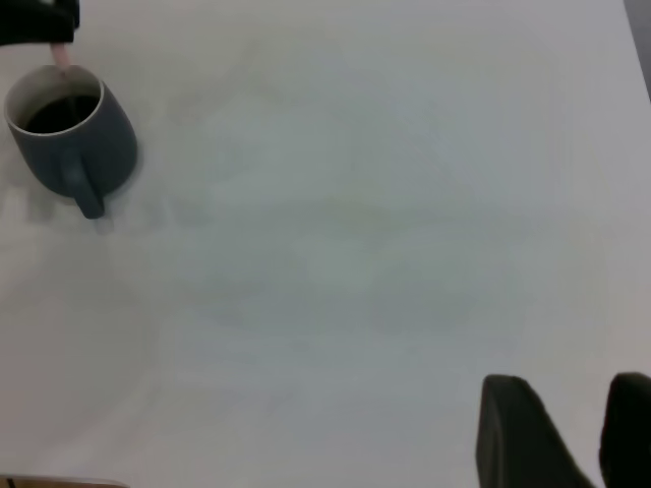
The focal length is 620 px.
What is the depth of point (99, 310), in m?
0.505
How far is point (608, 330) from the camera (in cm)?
50.6
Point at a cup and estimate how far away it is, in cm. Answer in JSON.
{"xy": [71, 129], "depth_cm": 49.1}
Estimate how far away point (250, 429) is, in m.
0.460
